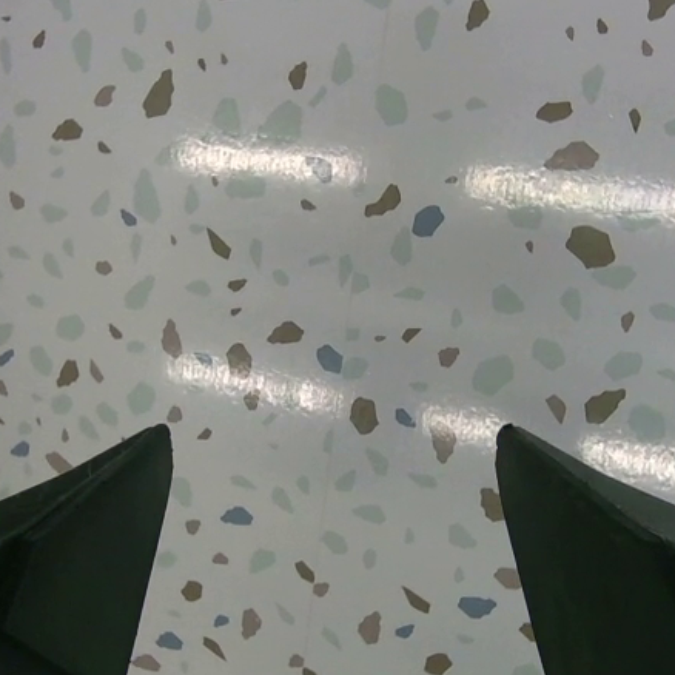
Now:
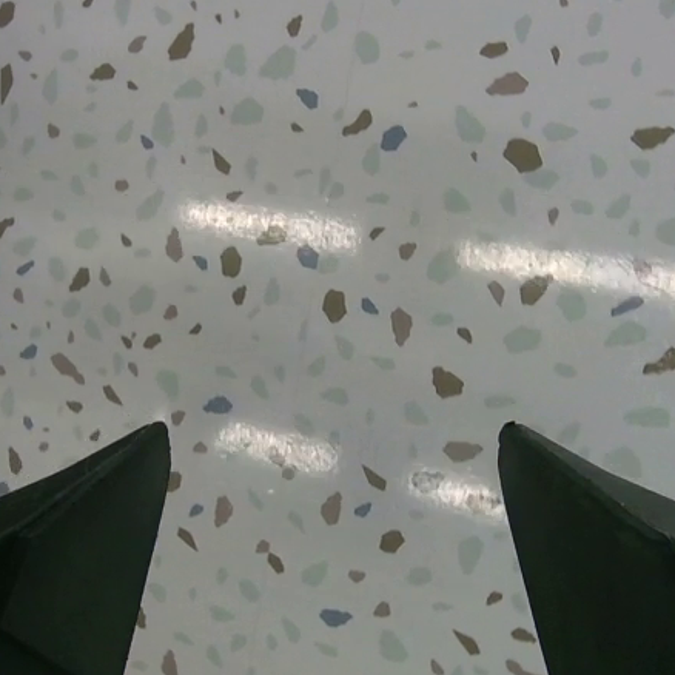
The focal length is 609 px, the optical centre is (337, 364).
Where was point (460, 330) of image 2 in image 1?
hidden
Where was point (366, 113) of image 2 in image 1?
[392, 189]
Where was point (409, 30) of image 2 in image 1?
[444, 83]
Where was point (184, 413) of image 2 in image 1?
[199, 523]
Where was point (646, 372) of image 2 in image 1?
out of view
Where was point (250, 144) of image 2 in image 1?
[252, 223]
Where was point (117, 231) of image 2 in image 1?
[104, 321]
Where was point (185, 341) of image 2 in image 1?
[194, 446]
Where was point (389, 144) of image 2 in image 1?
[422, 228]
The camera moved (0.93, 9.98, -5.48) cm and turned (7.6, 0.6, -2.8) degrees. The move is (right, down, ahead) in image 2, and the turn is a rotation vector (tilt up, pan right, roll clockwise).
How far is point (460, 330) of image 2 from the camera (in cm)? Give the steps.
In image 1: hidden, so can't triangulate
Depth by eye: about 33.3 cm
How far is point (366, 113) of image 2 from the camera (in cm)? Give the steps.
In image 1: (392, 189)
Lens distortion: small
Without the rotation = (392, 189) rotated by (-7.6, -0.6, 2.8) degrees = (390, 276)
Parallax in y = 276 - 113 = 163 px
Pixels from centre = 276 - 364 = -88 px
Depth = (focal length * move down - pixels from centre * move ahead) / parallax = (609 * 9.98 - (-88) * (-5.48)) / 163 = (6077.82 - 482.24) / 163 = 5595.58 / 163 = 34.3 cm
